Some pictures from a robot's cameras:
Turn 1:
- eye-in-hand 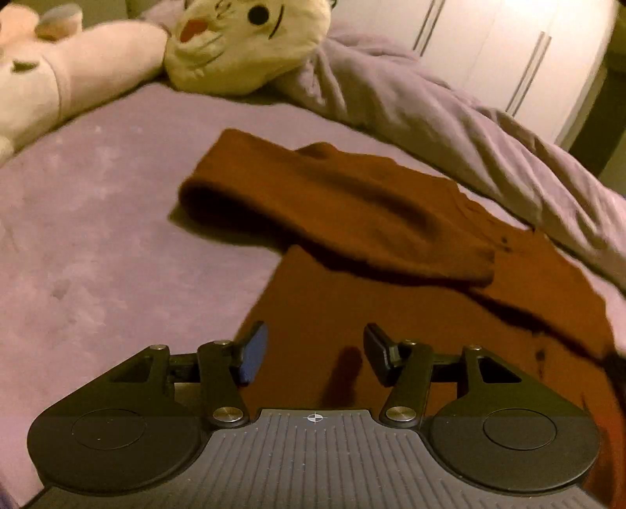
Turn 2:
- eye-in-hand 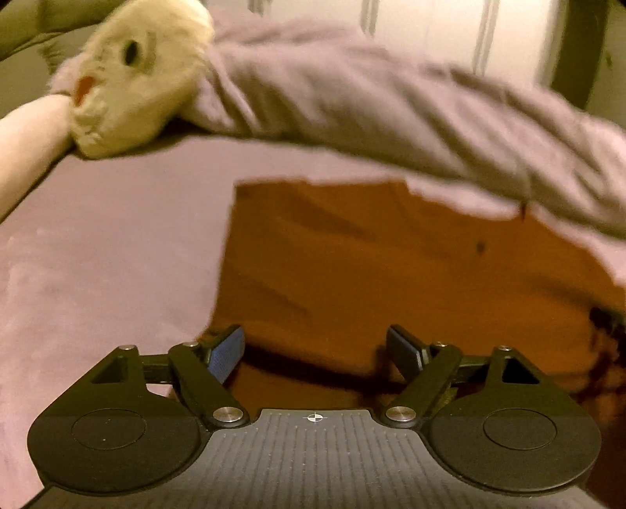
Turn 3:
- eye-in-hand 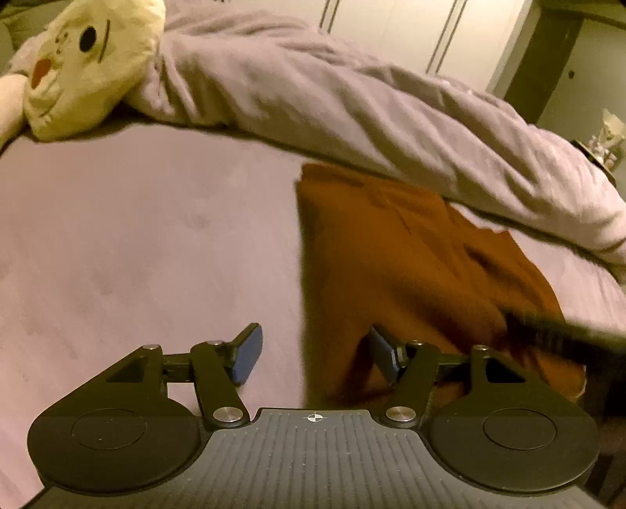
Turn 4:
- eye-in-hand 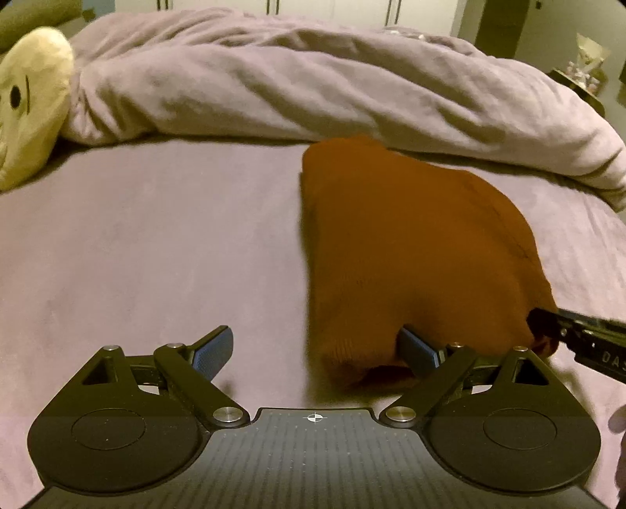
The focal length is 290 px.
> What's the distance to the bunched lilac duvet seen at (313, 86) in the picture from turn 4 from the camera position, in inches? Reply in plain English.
Looks like 13.4 inches.
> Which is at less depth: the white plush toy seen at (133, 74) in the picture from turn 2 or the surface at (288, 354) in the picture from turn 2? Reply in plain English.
The surface at (288, 354) in the picture from turn 2.
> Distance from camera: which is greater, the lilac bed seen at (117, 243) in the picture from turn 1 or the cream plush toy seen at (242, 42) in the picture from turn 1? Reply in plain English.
The cream plush toy is farther.
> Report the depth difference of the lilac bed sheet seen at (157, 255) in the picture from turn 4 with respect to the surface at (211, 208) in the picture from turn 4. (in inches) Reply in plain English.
Depth difference is -1.8 inches.
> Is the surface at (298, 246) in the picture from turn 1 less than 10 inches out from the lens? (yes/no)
Yes
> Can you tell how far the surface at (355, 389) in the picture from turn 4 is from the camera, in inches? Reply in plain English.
It's roughly 7.6 inches from the lens.
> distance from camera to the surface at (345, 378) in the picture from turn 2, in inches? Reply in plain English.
Around 5.8 inches.
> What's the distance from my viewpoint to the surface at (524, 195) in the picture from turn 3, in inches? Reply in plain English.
About 14.9 inches.
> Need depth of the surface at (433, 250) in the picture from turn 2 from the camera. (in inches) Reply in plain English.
Depth: 10.0 inches.
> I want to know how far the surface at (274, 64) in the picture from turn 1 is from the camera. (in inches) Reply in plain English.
Around 15.0 inches.
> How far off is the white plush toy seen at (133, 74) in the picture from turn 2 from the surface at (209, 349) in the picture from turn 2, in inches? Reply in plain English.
About 15.7 inches.
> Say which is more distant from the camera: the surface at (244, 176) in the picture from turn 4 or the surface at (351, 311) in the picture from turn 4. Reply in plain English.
The surface at (244, 176) in the picture from turn 4 sits farther back.
